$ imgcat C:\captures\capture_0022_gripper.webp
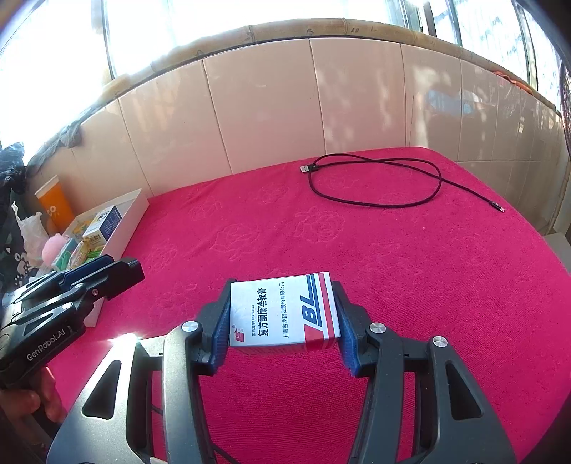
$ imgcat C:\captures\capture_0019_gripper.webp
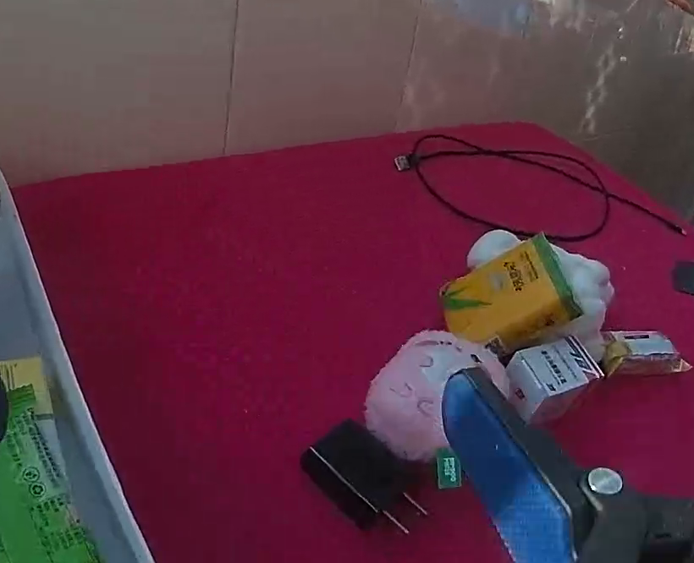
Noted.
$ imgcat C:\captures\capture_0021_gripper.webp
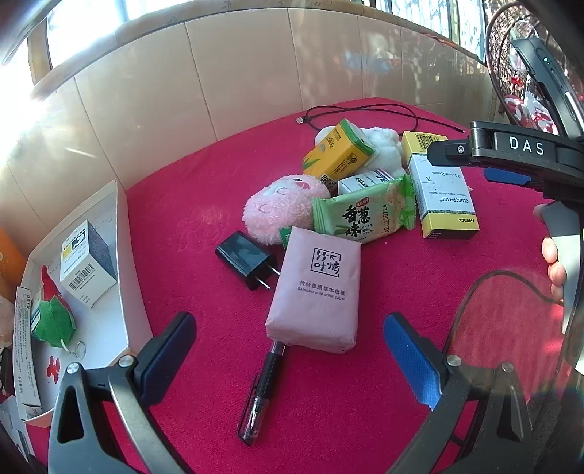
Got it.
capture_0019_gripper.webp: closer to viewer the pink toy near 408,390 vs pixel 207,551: pixel 207,551
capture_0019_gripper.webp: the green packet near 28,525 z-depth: 13.8 cm
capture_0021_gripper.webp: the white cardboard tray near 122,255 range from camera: 16.8 cm
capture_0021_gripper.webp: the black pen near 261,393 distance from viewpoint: 11.1 cm
